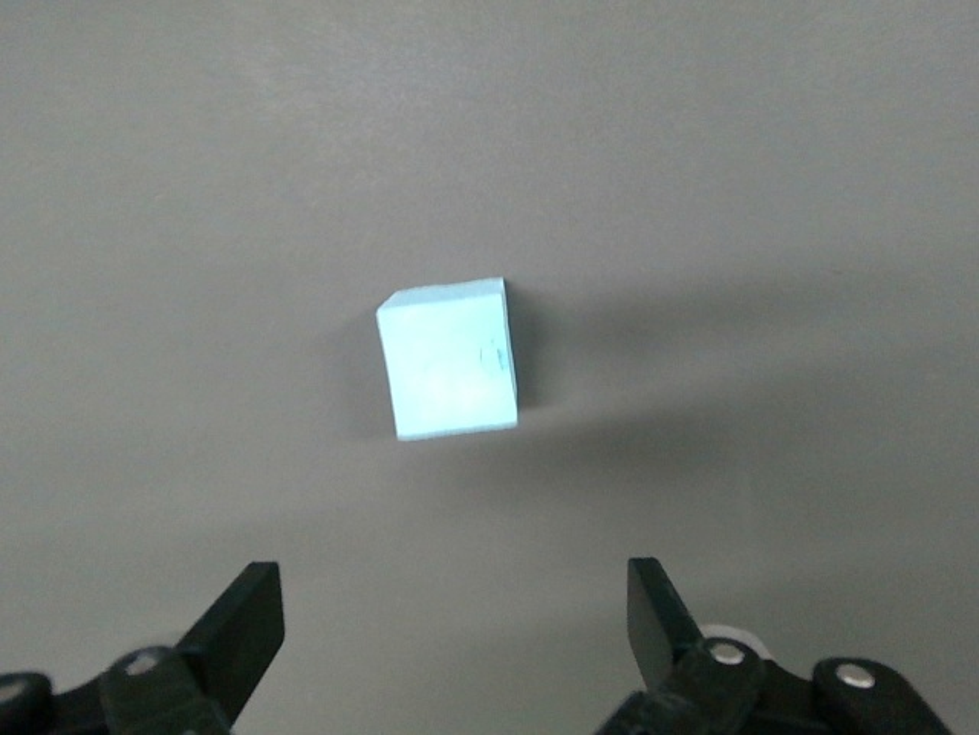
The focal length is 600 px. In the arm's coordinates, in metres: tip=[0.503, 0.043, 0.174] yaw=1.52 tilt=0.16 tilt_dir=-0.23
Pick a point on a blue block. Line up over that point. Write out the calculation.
Blue block: at (444, 333)
Going straight down, the gripper lands at: (484, 408)
Offset right in the image ≈ -0.012 m
Offset up in the image ≈ 0.057 m
Image right, in the arm's axes = (cos(yaw), sin(yaw)) = (cos(1.52), sin(1.52)) = (0.051, 0.999)
Image up, in the arm's axes = (-sin(yaw), cos(yaw)) = (-0.999, 0.051)
Move = offset right × image right + offset up × image up = -0.012 × (0.051, 0.999) + 0.057 × (-0.999, 0.051) = (-0.058, -0.009) m
New position = tip + move = (0.503, 0.043) + (-0.058, -0.009) = (0.445, 0.034) m
Length of the move = √((-0.058)² + (-0.009)²) = 0.059 m
Lined up before moving (within 0.02 m)? 0.059 ≥ 0.02, so no
